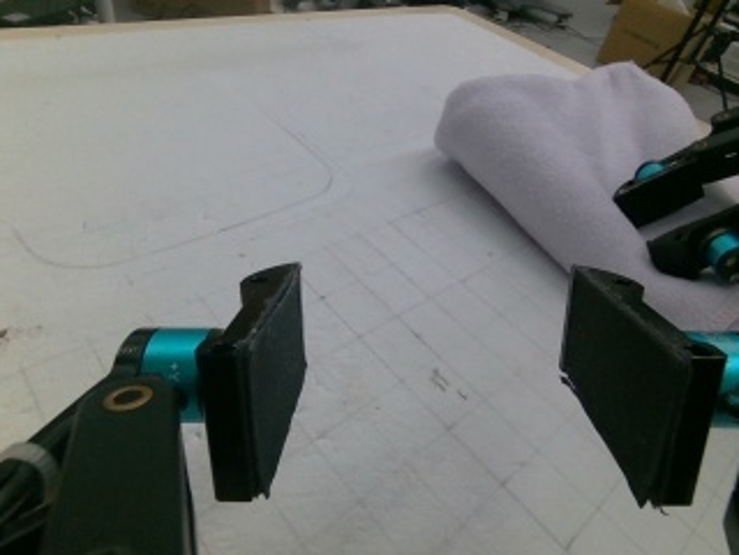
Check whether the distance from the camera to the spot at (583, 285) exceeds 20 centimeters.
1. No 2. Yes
1. No
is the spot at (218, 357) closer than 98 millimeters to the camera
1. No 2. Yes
2. Yes
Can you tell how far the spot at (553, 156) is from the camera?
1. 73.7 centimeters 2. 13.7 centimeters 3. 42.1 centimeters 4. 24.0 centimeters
4. 24.0 centimeters
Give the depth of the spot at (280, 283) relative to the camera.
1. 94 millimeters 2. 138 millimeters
1. 94 millimeters
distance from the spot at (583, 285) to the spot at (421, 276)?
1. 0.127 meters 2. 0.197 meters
1. 0.127 meters
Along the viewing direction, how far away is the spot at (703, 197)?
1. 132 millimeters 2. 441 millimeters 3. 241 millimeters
3. 241 millimeters
